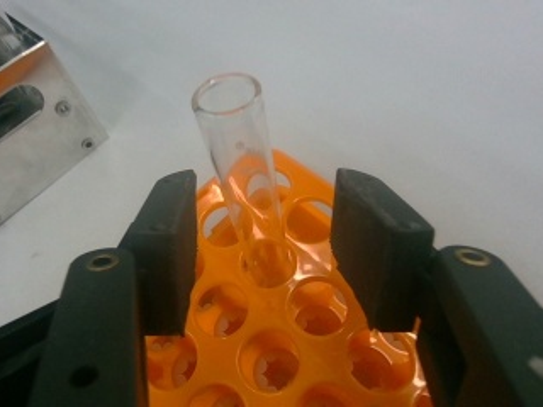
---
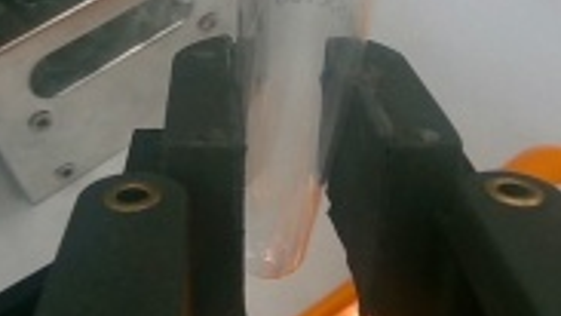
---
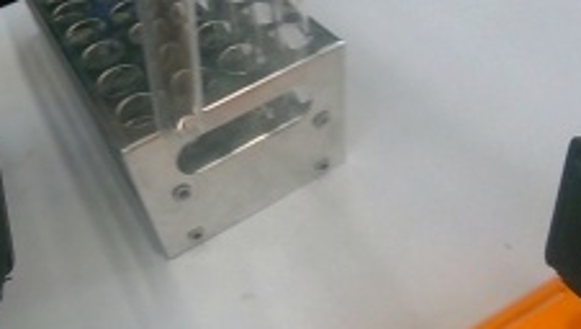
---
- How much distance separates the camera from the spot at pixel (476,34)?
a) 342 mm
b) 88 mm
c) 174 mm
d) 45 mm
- a
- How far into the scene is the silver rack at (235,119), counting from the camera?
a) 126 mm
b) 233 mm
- b
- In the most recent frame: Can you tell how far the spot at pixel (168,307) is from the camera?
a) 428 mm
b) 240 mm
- b
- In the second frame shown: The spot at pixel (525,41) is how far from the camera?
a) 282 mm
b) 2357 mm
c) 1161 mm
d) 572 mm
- a
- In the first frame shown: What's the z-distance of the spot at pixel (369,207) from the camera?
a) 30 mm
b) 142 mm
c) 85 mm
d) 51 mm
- c
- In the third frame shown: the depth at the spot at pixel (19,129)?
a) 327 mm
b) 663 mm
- a
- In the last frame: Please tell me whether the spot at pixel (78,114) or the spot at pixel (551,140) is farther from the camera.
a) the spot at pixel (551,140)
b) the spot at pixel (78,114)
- b
